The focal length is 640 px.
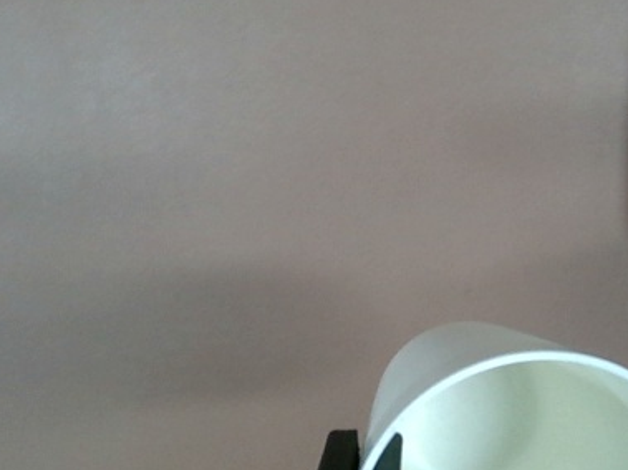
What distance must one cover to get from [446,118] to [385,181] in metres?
0.045

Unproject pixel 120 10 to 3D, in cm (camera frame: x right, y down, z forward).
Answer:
(-9.5, -11.1, 33.6)

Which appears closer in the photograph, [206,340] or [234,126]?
[234,126]

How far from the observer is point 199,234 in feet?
1.158

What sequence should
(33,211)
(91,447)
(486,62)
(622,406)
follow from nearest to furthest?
(622,406)
(486,62)
(33,211)
(91,447)

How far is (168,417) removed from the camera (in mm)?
378

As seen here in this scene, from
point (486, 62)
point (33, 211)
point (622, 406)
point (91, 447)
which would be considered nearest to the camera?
point (622, 406)

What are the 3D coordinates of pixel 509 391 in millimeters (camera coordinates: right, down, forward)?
(64, 51, 202)

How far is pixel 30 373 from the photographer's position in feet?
1.258

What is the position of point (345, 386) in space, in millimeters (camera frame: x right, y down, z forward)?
(18, 85, 359)

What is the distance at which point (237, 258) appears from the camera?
1.158 ft

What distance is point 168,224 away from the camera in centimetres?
35.4

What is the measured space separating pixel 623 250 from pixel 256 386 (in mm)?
215

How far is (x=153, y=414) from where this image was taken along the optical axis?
378 mm

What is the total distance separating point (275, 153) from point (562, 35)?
6.15 inches

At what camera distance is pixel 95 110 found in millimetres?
348

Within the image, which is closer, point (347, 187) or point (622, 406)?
point (622, 406)

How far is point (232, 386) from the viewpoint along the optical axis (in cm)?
36.8

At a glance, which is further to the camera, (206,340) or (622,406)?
(206,340)

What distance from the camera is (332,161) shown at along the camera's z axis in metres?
0.335

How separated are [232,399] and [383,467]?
243 millimetres

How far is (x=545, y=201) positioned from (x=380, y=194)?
87 millimetres

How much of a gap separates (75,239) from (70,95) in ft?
0.247
